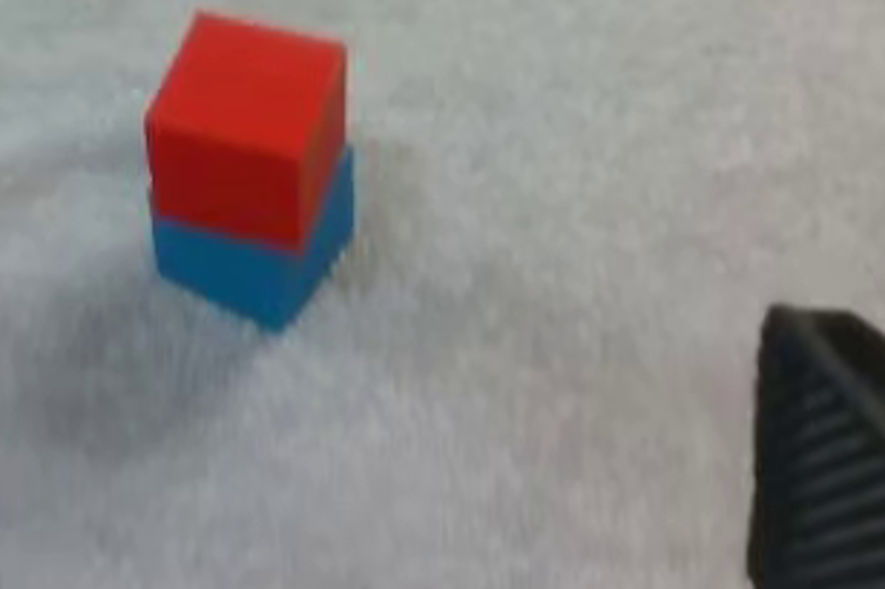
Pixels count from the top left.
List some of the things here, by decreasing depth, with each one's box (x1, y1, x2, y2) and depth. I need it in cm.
blue cube: [152, 147, 356, 330], 45.8 cm
red cube: [147, 14, 348, 253], 41.8 cm

